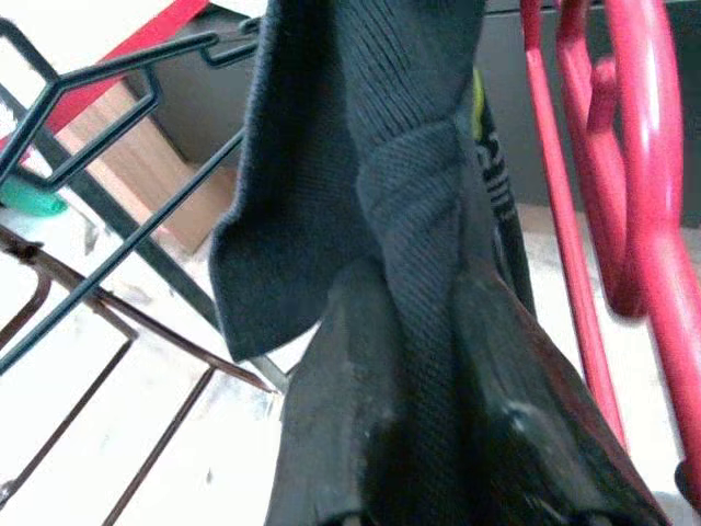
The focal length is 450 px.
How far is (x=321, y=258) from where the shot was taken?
0.110m

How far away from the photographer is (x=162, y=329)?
2.587ft

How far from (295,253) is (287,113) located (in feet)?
0.114

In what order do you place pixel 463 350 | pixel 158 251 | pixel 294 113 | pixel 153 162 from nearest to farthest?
1. pixel 463 350
2. pixel 294 113
3. pixel 158 251
4. pixel 153 162

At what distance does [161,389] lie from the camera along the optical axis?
992mm

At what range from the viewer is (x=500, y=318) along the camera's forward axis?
61mm

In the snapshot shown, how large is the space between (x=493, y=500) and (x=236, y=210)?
75mm

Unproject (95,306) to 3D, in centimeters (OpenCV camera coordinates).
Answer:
(-42.0, 8.6, 72.4)

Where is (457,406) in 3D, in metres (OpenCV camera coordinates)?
(0.015, 0.022, 0.063)

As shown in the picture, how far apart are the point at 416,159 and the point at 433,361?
32 mm

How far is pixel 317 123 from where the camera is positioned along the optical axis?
0.092 meters

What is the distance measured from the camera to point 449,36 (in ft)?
0.250

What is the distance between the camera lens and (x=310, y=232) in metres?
0.108

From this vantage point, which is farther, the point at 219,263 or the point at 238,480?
the point at 238,480

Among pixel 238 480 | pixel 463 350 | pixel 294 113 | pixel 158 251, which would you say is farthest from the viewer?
pixel 238 480

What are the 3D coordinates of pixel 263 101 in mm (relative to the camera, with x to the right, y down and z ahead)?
(-16, -29, 82)

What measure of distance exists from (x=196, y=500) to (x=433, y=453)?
912 millimetres

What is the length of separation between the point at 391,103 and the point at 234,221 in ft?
0.152

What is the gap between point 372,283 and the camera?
6.9 cm

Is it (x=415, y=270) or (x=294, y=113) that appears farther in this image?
(x=294, y=113)

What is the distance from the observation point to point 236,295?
0.106m

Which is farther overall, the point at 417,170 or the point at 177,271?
the point at 177,271
